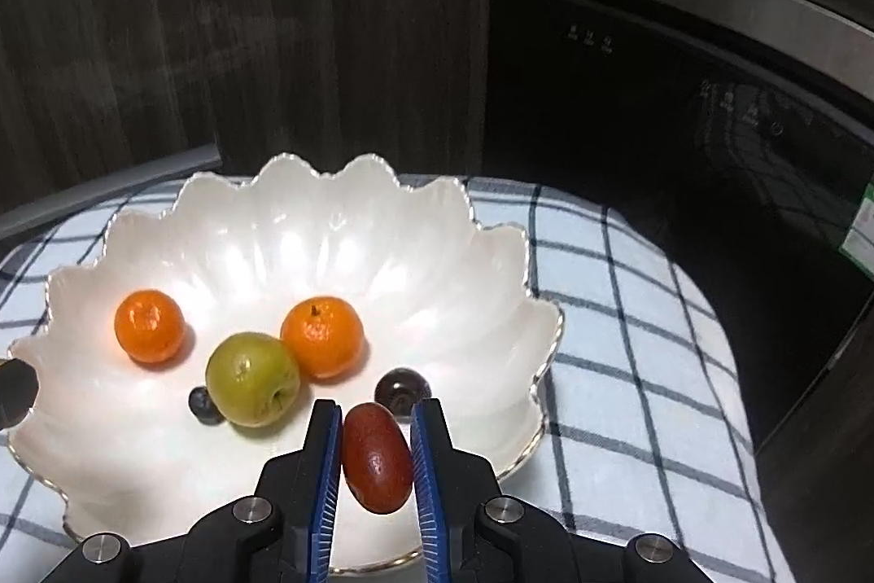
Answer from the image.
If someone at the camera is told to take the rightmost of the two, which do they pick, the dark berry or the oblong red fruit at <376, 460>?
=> The oblong red fruit.
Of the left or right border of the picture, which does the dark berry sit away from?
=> Right.
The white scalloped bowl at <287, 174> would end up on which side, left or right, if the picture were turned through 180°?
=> Right.
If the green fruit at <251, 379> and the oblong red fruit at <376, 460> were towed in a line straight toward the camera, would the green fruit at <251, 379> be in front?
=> No.
